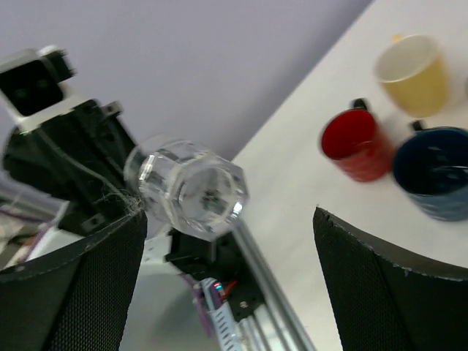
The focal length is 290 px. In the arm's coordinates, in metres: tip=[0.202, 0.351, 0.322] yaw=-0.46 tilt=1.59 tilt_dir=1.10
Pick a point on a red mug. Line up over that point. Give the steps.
Red mug: pixel (355, 142)
Spot straight below the gripper: (412, 328)
Error right in the image ~ 0.026 m (as if seen from straight overhead; perspective puts the point's pixel left of the landing spot)
Error up in the image ~ 0.271 m
Image right, in the arm's axes = (cos(yaw), sin(yaw)) = (cos(-0.46), sin(-0.46)) = (0.896, -0.444)
Image up, in the arm's axes = (-sin(yaw), cos(yaw)) = (0.444, 0.896)
Move = error right * image right + error up * image up = 0.026 * (0.896, -0.444) + 0.271 * (0.444, 0.896) = (0.144, 0.231) m
Goal = tip + move = (0.202, 0.351) + (0.144, 0.231) = (0.346, 0.582) m
Distance to move = sqrt(0.144**2 + 0.231**2) = 0.272 m
Already lined up (within 0.02 m)? 0.272 >= 0.02, so no
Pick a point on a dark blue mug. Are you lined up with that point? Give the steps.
Dark blue mug: pixel (429, 168)
Spot straight below the gripper: (412, 328)
Error right in the image ~ 0.097 m
Error up in the image ~ 0.165 m
Image right, in the arm's axes = (cos(yaw), sin(yaw)) = (cos(-0.46), sin(-0.46)) = (0.896, -0.444)
Image up, in the arm's axes = (-sin(yaw), cos(yaw)) = (0.444, 0.896)
Move = error right * image right + error up * image up = 0.097 * (0.896, -0.444) + 0.165 * (0.444, 0.896) = (0.160, 0.105) m
Goal = tip + move = (0.202, 0.351) + (0.160, 0.105) = (0.362, 0.456) m
Distance to move = sqrt(0.160**2 + 0.105**2) = 0.191 m
Lined up (within 0.02 m)? 0.191 >= 0.02, so no
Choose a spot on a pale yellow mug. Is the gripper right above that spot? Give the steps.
Pale yellow mug: pixel (418, 73)
Spot straight below the gripper: (412, 328)
Error right in the image ~ 0.140 m
Error up in the image ~ 0.253 m
Image right, in the arm's axes = (cos(yaw), sin(yaw)) = (cos(-0.46), sin(-0.46)) = (0.896, -0.444)
Image up, in the arm's axes = (-sin(yaw), cos(yaw)) = (0.444, 0.896)
Move = error right * image right + error up * image up = 0.140 * (0.896, -0.444) + 0.253 * (0.444, 0.896) = (0.238, 0.165) m
Goal = tip + move = (0.202, 0.351) + (0.238, 0.165) = (0.440, 0.516) m
Distance to move = sqrt(0.238**2 + 0.165**2) = 0.290 m
Lined up (within 0.02 m)? 0.290 >= 0.02, so no
